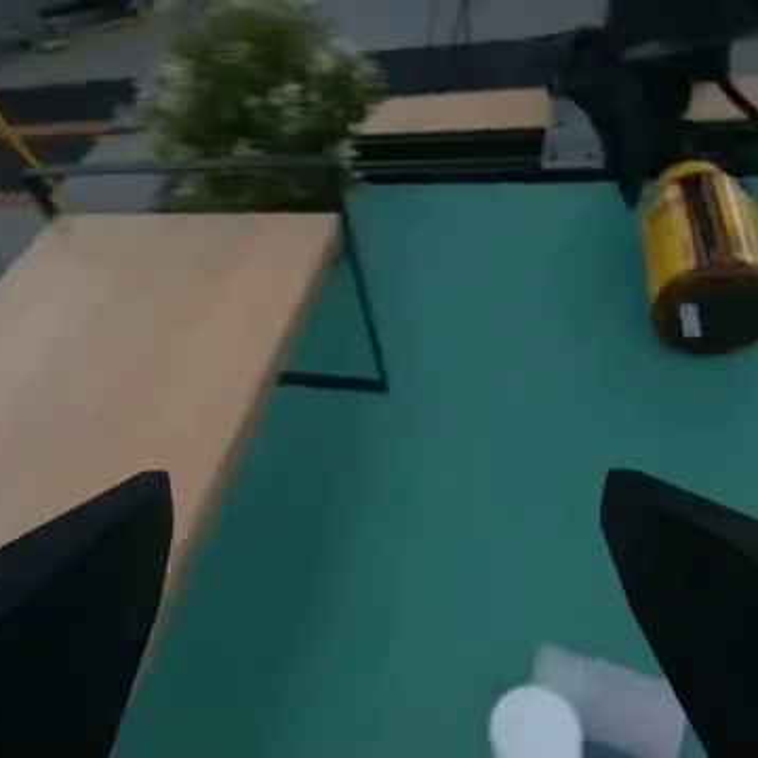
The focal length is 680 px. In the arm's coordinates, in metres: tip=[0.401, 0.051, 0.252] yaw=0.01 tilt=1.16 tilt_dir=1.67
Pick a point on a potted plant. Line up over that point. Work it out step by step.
Potted plant: at (264, 91)
Spot straight below the gripper: below the image
Offset right in the image ≈ -0.064 m
Offset up in the image ≈ 0.369 m
Image right, in the arm's axes = (cos(yaw), sin(yaw)) = (cos(0.01), sin(0.01)) = (1.000, 0.010)
Image up, in the arm's axes = (-sin(yaw), cos(yaw)) = (-0.010, 1.000)
Move = offset right × image right + offset up × image up = -0.064 × (1.000, 0.010) + 0.369 × (-0.010, 1.000) = (-0.068, 0.368) m
Target = tip + move = (0.401, 0.051) + (-0.068, 0.368) = (0.333, 0.419) m
Distance to move = √((-0.068)² + 0.368²) = 0.374 m
Lined up before the move (within 0.02 m)? 0.374 ≥ 0.02, so no
